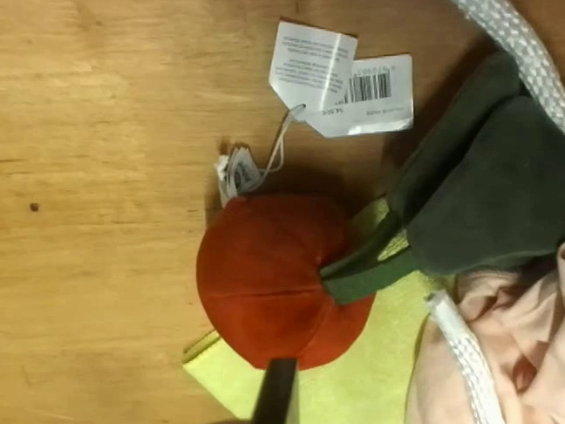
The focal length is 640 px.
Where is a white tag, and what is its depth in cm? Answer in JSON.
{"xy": [373, 111], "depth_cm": 27.6}
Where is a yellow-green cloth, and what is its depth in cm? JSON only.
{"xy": [350, 390], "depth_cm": 34.6}
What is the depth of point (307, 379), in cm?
34.1
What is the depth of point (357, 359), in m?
0.34
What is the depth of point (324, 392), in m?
0.35
